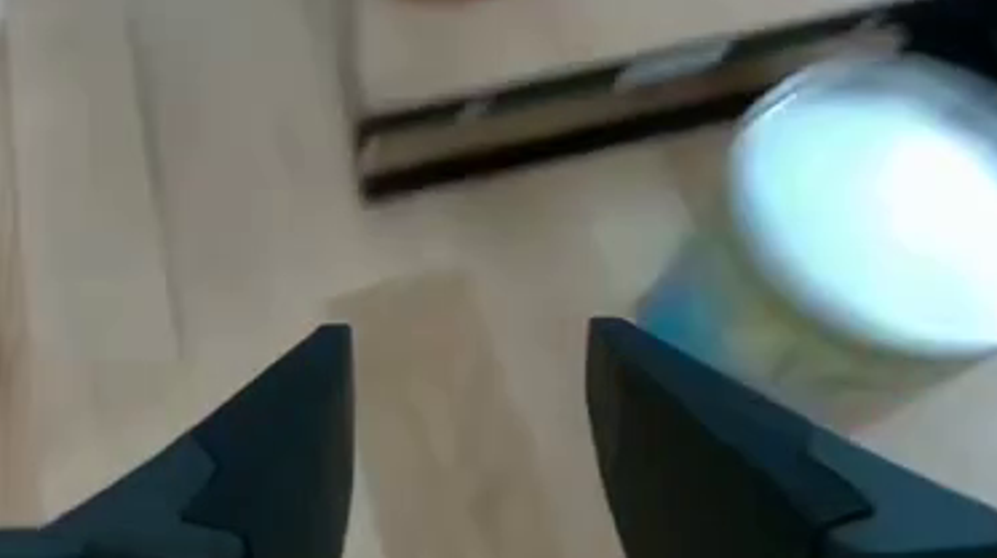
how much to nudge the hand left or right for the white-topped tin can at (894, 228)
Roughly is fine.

right by 0.09 meters

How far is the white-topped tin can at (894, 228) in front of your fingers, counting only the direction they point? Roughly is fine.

0.06 meters

